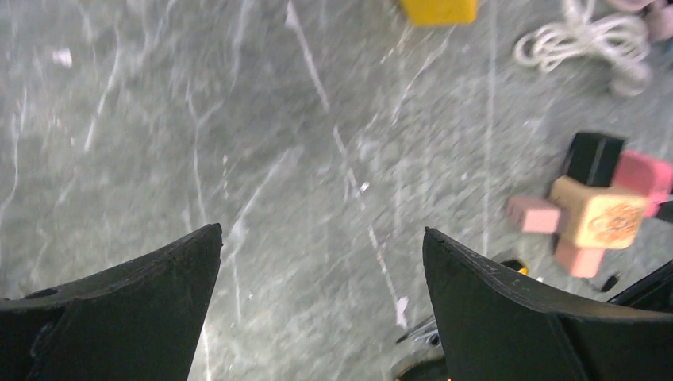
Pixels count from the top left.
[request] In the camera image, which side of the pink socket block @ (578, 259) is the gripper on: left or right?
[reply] left
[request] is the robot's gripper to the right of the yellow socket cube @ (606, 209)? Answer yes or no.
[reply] no
